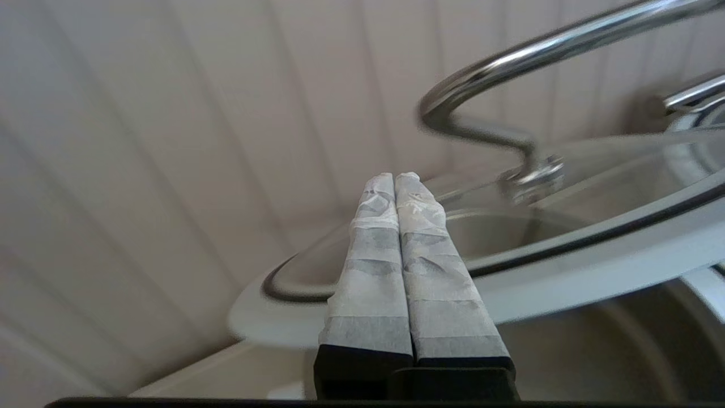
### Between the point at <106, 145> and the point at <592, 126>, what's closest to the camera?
the point at <106, 145>

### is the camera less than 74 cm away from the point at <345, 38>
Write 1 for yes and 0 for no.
1

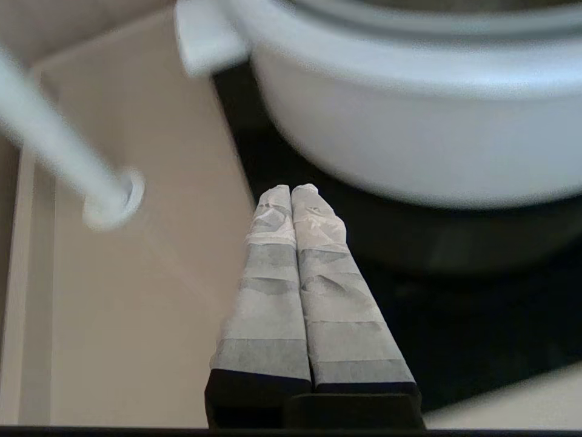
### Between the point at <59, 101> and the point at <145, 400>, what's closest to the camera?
the point at <145, 400>

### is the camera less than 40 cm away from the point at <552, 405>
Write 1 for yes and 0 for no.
1

